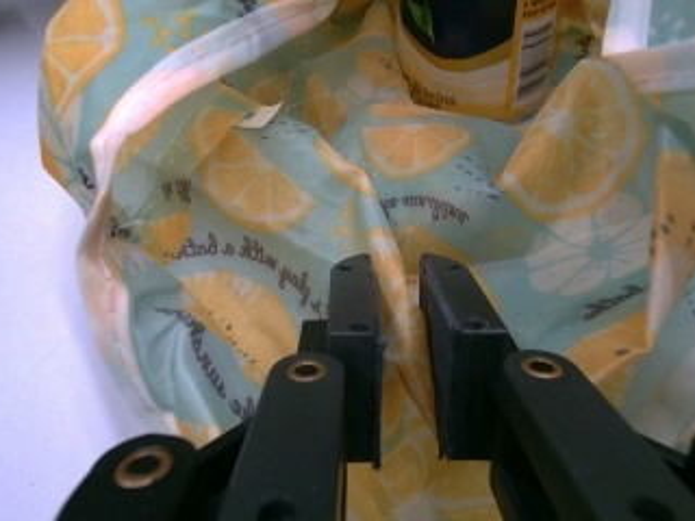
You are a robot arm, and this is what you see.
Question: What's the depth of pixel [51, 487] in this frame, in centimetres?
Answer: 13.1

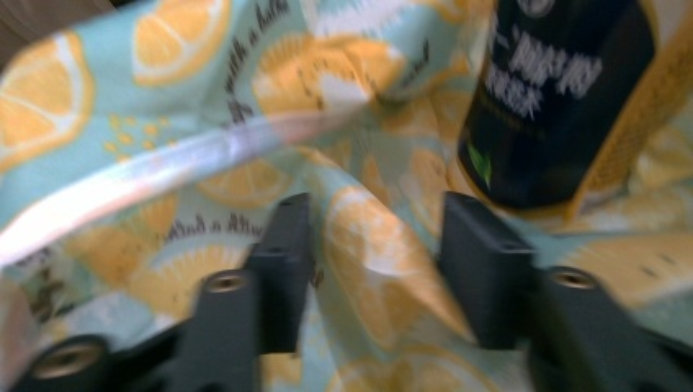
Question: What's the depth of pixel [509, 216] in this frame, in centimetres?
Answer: 10.3

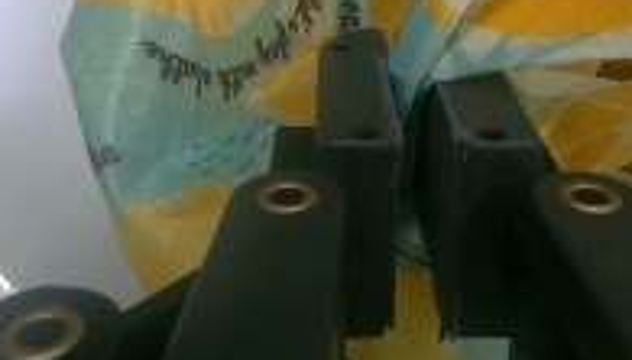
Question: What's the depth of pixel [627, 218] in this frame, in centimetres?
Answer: 7.1

